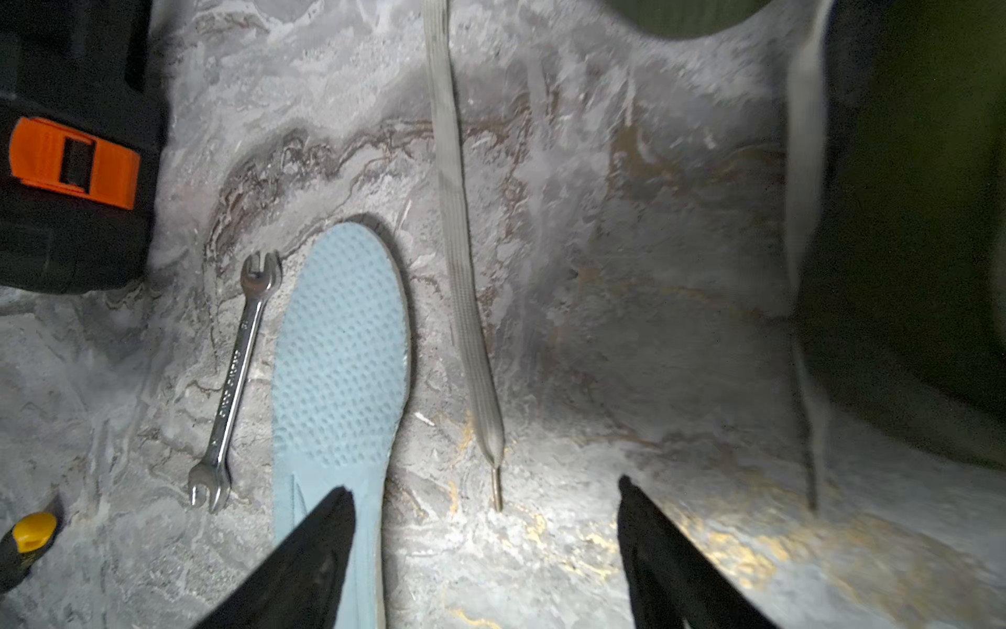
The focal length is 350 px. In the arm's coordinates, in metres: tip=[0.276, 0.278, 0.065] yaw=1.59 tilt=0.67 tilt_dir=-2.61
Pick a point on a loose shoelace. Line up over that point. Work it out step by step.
Loose shoelace: pixel (462, 272)
Where the gripper would land: (538, 452)
Error right in the image ≈ -0.035 m
Error up in the image ≈ 0.073 m
Image right, in the arm's axes = (cos(yaw), sin(yaw)) = (cos(1.59), sin(1.59)) = (-0.019, 1.000)
Image up, in the arm's axes = (-sin(yaw), cos(yaw)) = (-1.000, -0.019)
Move = error right * image right + error up * image up = -0.035 * (-0.019, 1.000) + 0.073 * (-1.000, -0.019) = (-0.072, -0.036) m
Goal = tip + move = (0.276, 0.278) + (-0.072, -0.036) = (0.204, 0.242) m
Distance to move = sqrt((-0.072)^2 + (-0.036)^2) = 0.080 m
Lined up before moving (within 0.02 m)? 0.080 >= 0.02, so no
